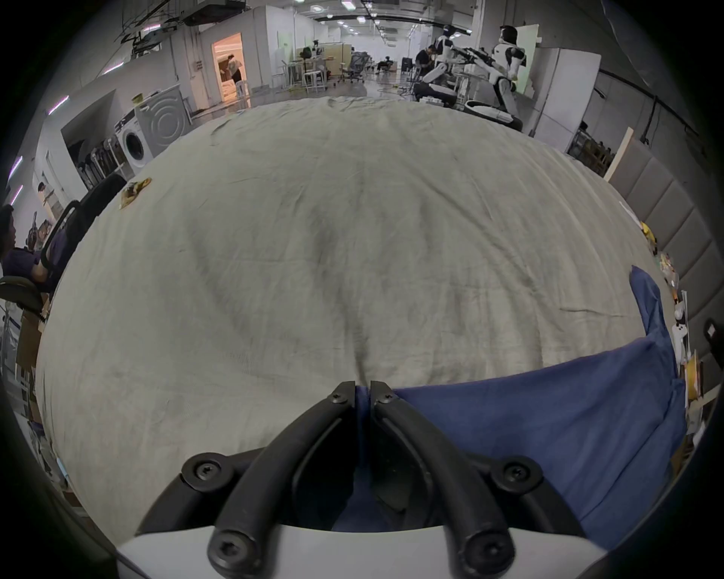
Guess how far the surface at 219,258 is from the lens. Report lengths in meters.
0.161
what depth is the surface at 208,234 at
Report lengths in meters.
0.178
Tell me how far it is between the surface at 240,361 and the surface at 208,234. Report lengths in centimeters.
14.2
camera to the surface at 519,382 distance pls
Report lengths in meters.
0.106
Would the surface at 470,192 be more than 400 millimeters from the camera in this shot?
No
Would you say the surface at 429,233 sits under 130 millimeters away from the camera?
No
